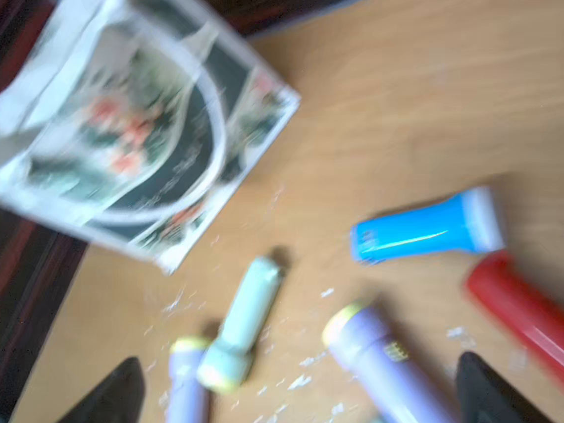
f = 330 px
Question: Should the camera swing left or right to carry the stubby blue plastic flashlight away from the centre of the view?
Answer: left

Question: If each half of the frame held a separate inventory, which half's inventory, right or left, would contain the stubby blue plastic flashlight?
Answer: right

